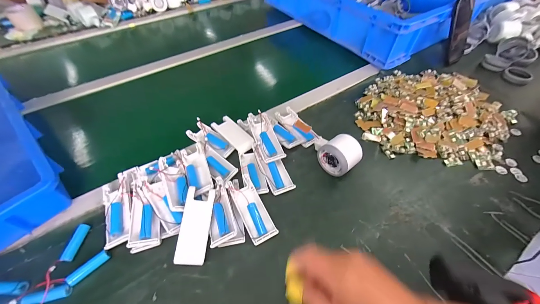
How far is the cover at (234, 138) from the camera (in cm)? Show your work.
Edges: (213, 122), (243, 153)
True size ≈ 8.6 cm
Apparent size = √((243 − 213)² + (153 − 122)²) = 43 px
Focal length ≈ 230 px
Depth = focal length × true size ÷ apparent size = 230 × 8.6 ÷ 43 = 46.0 cm
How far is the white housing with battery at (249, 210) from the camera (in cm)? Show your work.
Edges: (235, 179), (266, 240)
True size ≈ 10.6 cm
Apparent size = √((266 − 235)² + (240 − 179)²) = 68 px
Depth = focal length × true size ÷ apparent size = 230 × 10.6 ÷ 68 = 35.9 cm
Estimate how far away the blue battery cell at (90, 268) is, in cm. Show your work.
Edges: (67, 283), (107, 253)
True size ≈ 6.8 cm
Apparent size = √((107 − 67)² + (283 − 253)²) = 50 px
Depth = focal length × true size ÷ apparent size = 230 × 6.8 ÷ 50 = 31.3 cm
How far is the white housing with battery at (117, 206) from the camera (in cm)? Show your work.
Edges: (118, 173), (118, 245)
True size ≈ 11.1 cm
Apparent size = 245 − 173 = 72 px
Depth = focal length × true size ÷ apparent size = 230 × 11.1 ÷ 72 = 35.5 cm
